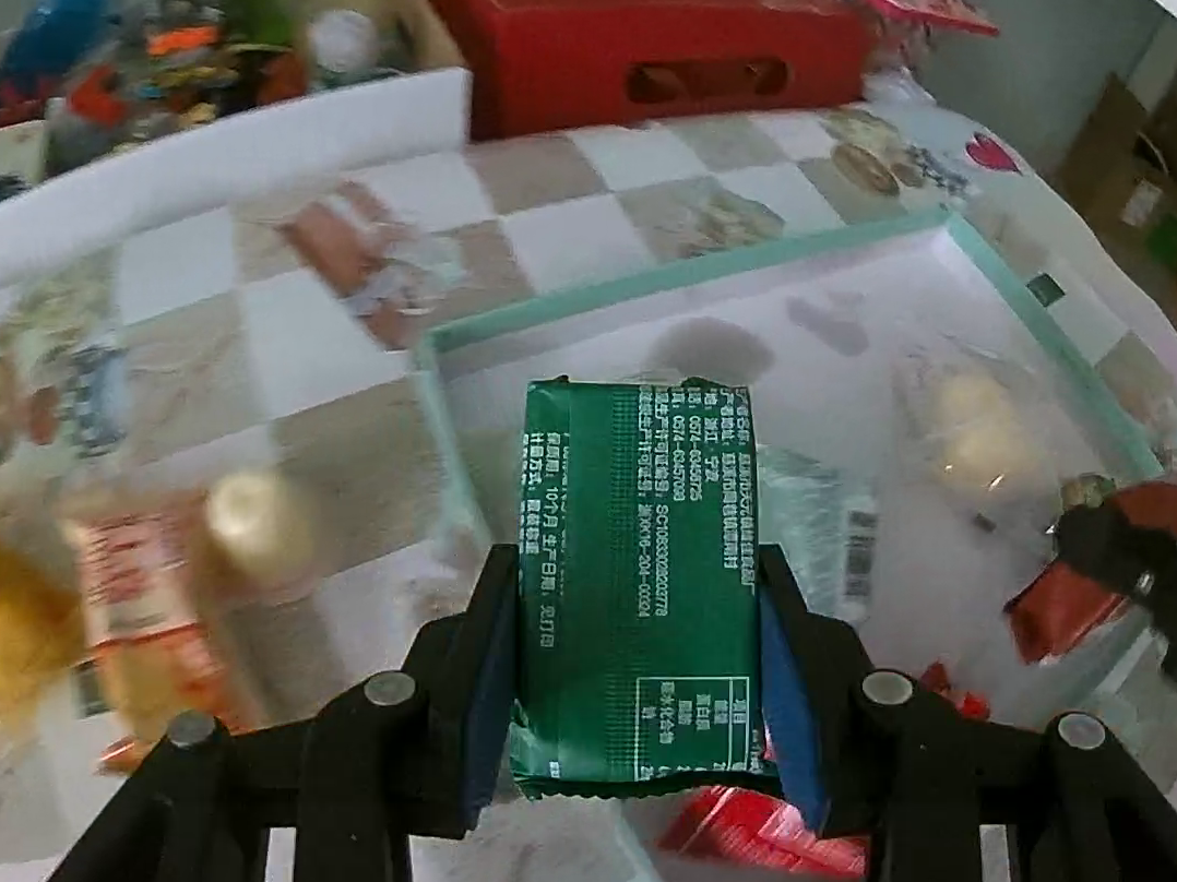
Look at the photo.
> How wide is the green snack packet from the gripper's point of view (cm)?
3.9
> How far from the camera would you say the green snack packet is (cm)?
10.7
